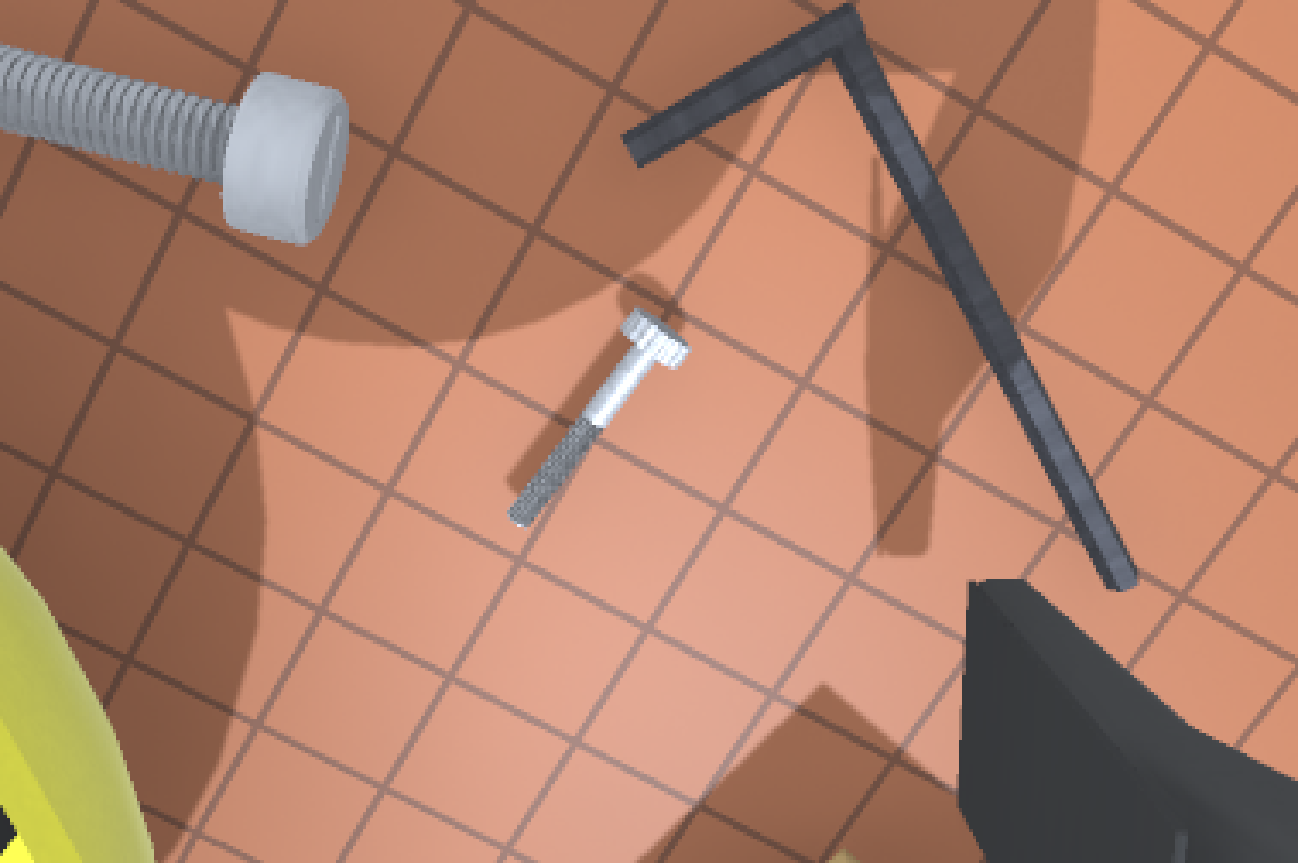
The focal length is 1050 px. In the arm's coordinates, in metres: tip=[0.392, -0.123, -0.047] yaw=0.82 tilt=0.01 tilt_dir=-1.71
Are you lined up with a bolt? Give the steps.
Bolt: at (601, 409)
Where the gripper would land: (505, 588)
Error right in the image ~ 0.011 m
Error up in the image ~ 0.022 m
Image right, in the arm's axes = (cos(yaw), sin(yaw)) = (cos(0.82), sin(0.82)) = (0.682, 0.731)
Image up, in the arm's axes = (-sin(yaw), cos(yaw)) = (-0.731, 0.682)
Move = error right * image right + error up * image up = 0.011 * (0.682, 0.731) + 0.022 * (-0.731, 0.682) = (-0.009, 0.023) m
New position = tip + move = (0.392, -0.123) + (-0.009, 0.023) = (0.383, -0.100) m
Length of the move = sqrt((-0.009)**2 + 0.023**2) = 0.025 m
Lined up (within 0.02 m)? 0.025 >= 0.02, so no
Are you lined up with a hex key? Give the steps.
Hex key: at (936, 231)
Where the gripper would land: (505, 588)
Error right in the image ~ 0.045 m
Error up in the image ~ 0.039 m
Image right, in the arm's axes = (cos(yaw), sin(yaw)) = (cos(0.82), sin(0.82)) = (0.682, 0.731)
Image up, in the arm's axes = (-sin(yaw), cos(yaw)) = (-0.731, 0.682)
Move = error right * image right + error up * image up = 0.045 * (0.682, 0.731) + 0.039 * (-0.731, 0.682) = (0.002, 0.059) m
New position = tip + move = (0.392, -0.123) + (0.002, 0.059) = (0.394, -0.064) m
Length of the move = sqrt(0.002**2 + 0.059**2) = 0.059 m
Lined up (within 0.02 m)? 0.059 >= 0.02, so no
